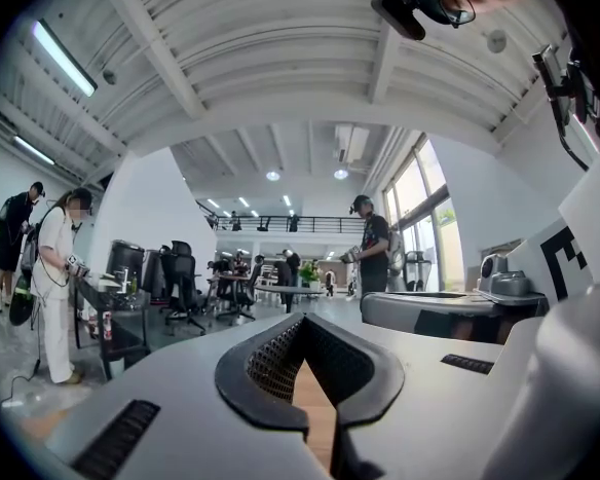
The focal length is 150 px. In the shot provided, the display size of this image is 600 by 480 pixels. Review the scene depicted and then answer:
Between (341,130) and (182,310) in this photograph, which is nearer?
(182,310)

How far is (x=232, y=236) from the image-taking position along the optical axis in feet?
21.00

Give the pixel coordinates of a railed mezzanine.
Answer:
[276, 223]

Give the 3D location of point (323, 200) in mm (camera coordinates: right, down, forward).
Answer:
(1021, -1726, 6679)

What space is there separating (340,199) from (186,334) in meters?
6.68

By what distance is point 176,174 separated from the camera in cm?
299.8

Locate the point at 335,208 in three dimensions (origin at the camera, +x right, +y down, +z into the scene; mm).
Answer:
(1541, -1386, 6567)

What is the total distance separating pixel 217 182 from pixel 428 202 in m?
8.43

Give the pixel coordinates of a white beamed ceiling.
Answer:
(276,79)

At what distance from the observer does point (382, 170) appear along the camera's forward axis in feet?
16.25

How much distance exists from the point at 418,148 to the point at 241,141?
5.90m

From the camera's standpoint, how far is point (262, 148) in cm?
565.2

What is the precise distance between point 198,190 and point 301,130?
19.179 ft

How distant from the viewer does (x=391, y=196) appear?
523.4 centimetres

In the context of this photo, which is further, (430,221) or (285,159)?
(285,159)

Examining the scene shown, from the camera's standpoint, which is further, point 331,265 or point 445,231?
point 331,265

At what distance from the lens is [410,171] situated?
3914 millimetres

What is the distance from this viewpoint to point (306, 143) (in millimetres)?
5279

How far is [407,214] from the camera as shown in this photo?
4.02 meters
